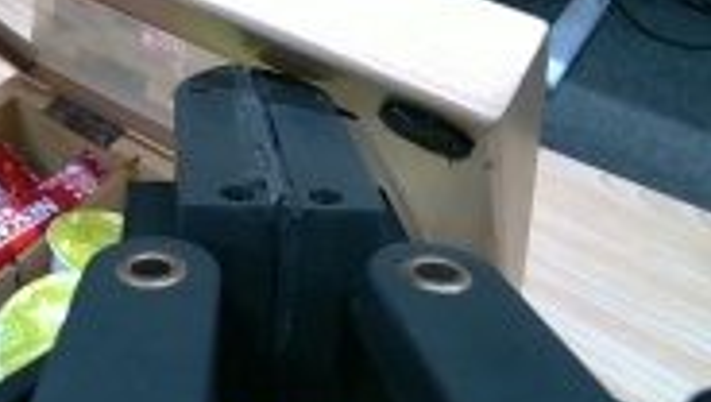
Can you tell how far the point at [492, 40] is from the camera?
3.6 inches
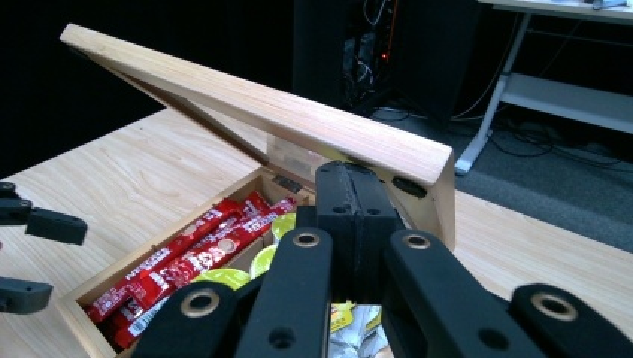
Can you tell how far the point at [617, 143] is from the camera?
65.9 inches
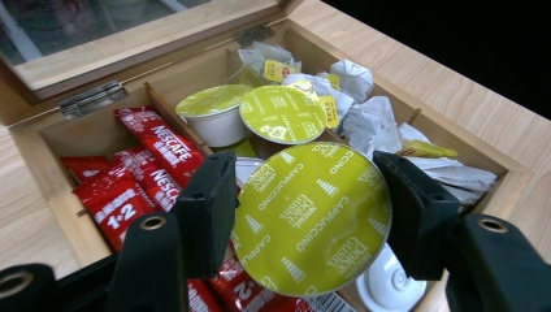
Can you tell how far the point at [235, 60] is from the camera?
8.8 inches
